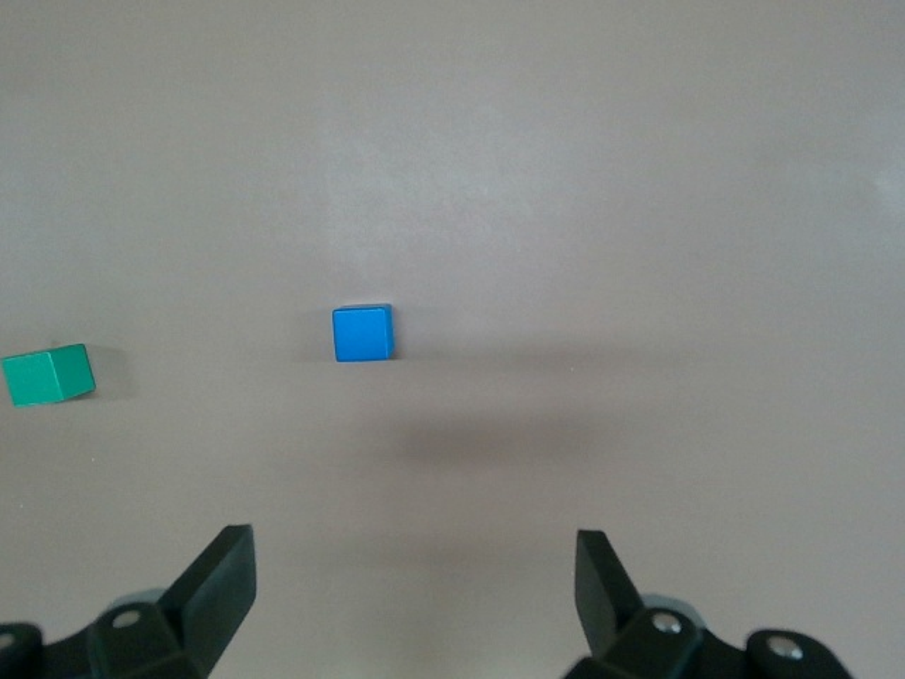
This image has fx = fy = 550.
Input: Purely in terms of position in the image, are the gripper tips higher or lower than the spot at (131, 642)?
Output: Higher.
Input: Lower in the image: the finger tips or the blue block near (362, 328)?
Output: The finger tips.
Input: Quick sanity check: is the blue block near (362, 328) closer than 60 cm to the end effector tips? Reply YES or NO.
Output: YES.
